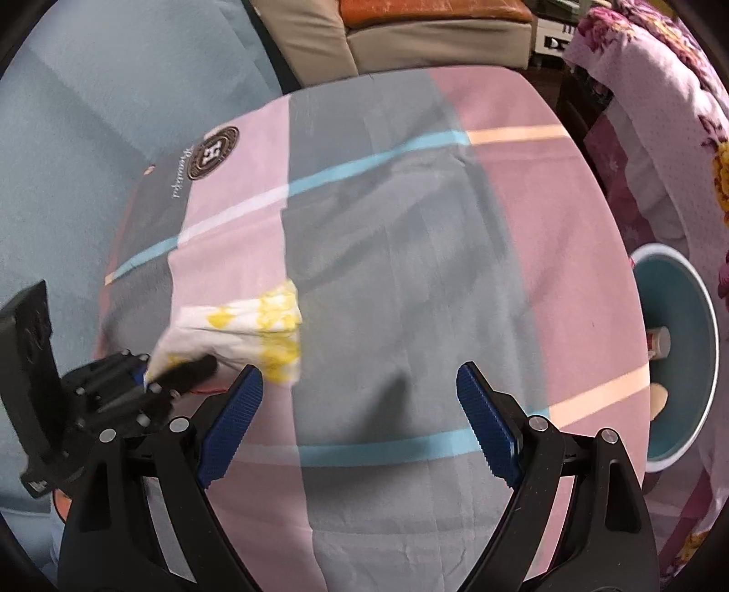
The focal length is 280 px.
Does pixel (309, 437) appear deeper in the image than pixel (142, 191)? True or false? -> false
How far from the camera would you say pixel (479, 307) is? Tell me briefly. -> It's roughly 15.6cm from the lens.
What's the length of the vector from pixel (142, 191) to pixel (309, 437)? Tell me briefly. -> Around 42.4cm.
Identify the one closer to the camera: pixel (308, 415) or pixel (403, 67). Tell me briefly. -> Should be pixel (308, 415).
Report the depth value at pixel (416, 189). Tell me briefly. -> The depth is 18.6cm.
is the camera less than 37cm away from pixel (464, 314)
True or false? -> true
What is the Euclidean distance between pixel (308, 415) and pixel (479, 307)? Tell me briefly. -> Just about 12.5cm.
